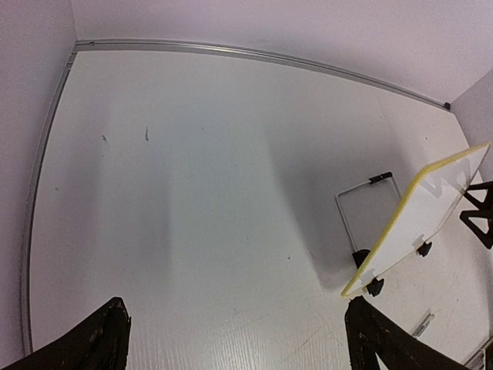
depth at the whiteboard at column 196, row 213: 33.2 centimeters.
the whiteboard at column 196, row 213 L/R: Left.
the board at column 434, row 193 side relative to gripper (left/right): Right.
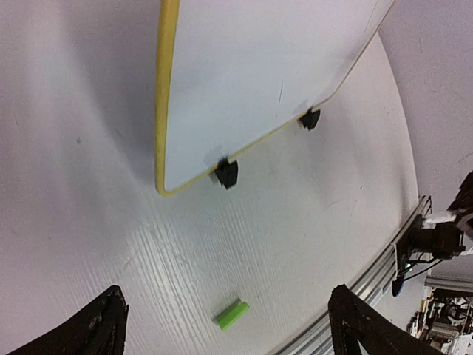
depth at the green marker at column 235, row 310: 25.4 centimeters.
